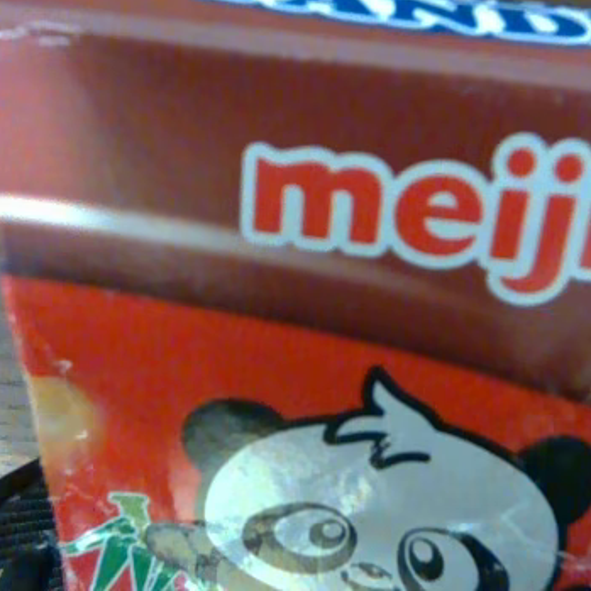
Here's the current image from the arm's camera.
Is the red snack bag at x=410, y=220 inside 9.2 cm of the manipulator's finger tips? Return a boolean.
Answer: True
